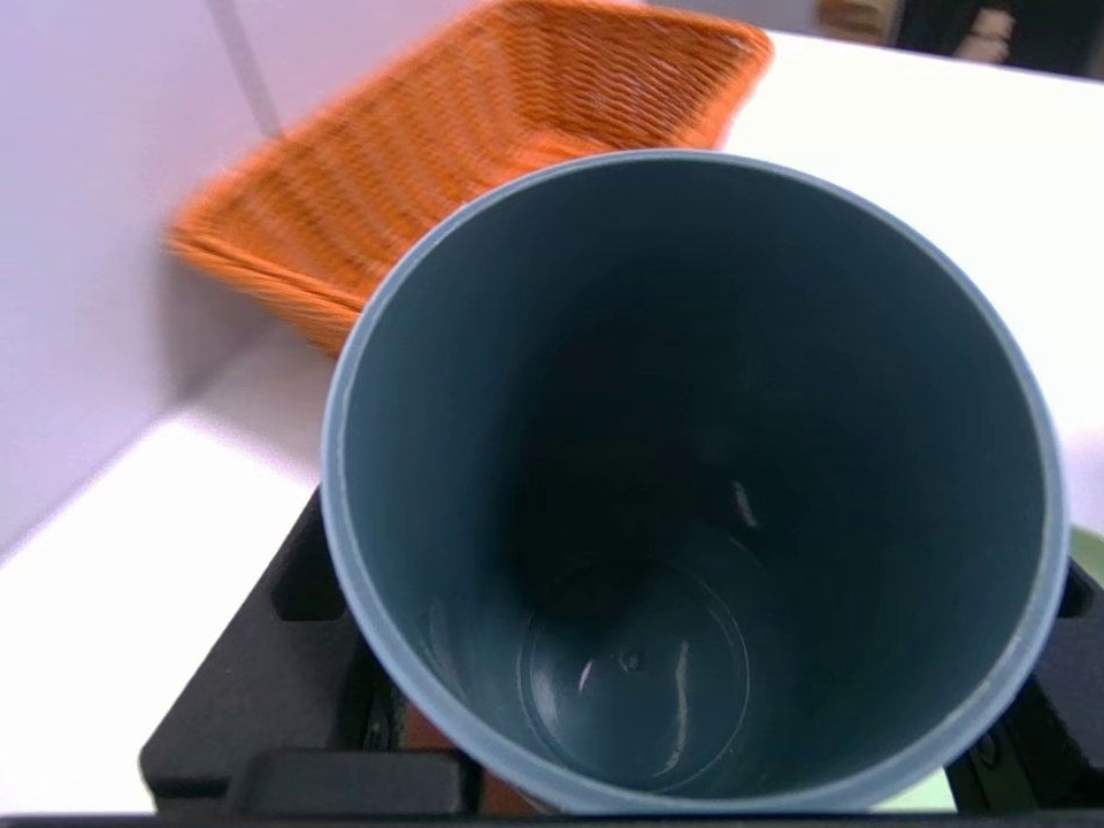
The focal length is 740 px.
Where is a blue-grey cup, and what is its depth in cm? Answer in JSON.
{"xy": [692, 490], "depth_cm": 15.4}
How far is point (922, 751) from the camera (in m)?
0.062
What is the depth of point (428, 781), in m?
0.068
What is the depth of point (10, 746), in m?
0.276
